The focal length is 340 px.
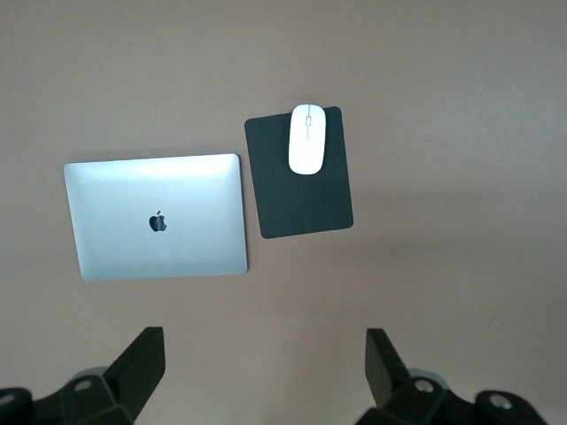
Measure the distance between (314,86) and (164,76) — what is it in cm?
25.2

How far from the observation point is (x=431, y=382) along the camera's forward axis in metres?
0.10

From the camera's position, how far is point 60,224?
24.13 inches

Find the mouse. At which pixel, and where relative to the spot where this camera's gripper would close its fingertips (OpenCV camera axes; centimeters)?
[307, 137], offset (4.5, -18.9, 38.8)

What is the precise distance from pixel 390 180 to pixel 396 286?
0.20 metres

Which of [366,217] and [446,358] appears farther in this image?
[446,358]

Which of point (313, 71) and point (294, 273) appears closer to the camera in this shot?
point (313, 71)

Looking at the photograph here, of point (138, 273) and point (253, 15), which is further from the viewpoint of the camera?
point (138, 273)

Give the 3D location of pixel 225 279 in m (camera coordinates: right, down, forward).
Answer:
(-0.111, 0.115, 0.627)

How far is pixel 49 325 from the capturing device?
2.122 ft

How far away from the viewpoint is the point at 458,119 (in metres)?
0.58

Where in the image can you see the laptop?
[158, 215]

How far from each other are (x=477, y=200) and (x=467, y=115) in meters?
0.15

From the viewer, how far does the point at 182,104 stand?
0.58m

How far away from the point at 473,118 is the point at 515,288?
0.32 m

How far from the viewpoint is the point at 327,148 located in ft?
1.92

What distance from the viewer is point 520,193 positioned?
59.6 centimetres

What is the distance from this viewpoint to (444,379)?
65.6 centimetres

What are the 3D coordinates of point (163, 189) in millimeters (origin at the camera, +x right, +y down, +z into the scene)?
(-212, -46, 592)
